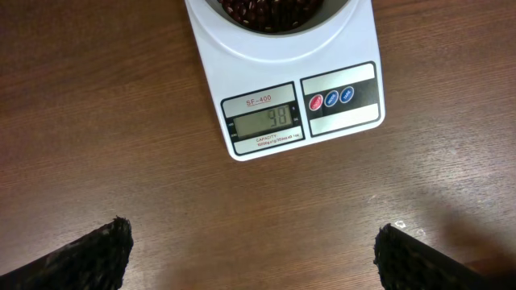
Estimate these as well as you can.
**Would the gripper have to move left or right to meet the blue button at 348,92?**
Right

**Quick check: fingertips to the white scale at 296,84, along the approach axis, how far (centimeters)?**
16.3 centimeters

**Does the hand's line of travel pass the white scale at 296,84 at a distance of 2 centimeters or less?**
No

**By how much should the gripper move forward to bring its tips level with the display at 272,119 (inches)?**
6.2 inches

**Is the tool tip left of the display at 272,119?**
Yes

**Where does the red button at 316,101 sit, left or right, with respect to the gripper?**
Right

